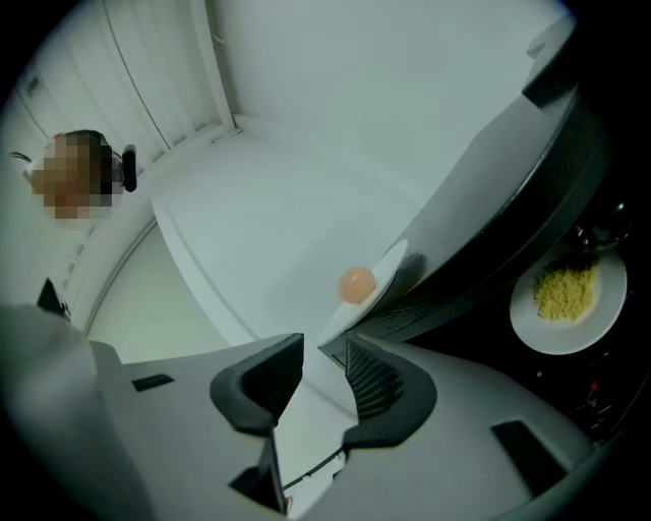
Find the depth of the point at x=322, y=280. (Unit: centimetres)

63.7 cm

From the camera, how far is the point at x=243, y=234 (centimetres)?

69.8 cm

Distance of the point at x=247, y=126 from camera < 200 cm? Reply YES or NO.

YES

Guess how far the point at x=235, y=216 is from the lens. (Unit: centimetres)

73.5 cm

